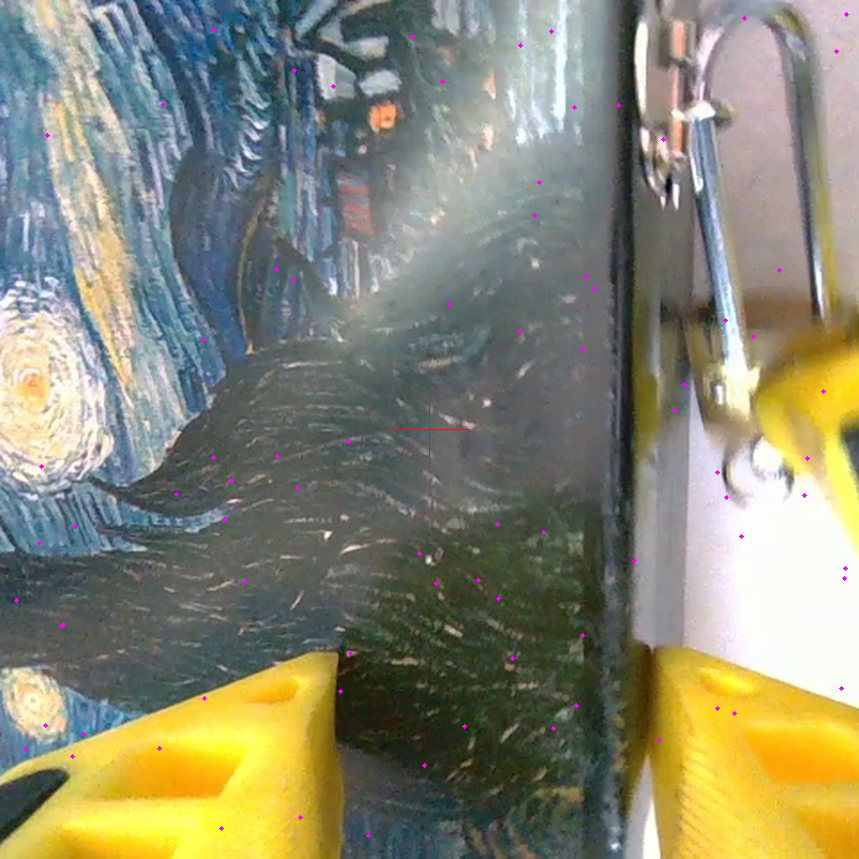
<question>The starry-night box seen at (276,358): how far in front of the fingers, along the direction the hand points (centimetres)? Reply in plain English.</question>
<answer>That'd be 2 centimetres.</answer>
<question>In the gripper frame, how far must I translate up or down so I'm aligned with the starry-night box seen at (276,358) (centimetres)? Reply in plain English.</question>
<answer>Shift 4 centimetres up to line up.</answer>
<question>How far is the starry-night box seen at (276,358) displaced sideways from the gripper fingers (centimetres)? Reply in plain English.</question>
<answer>It comes to 3 centimetres left.</answer>
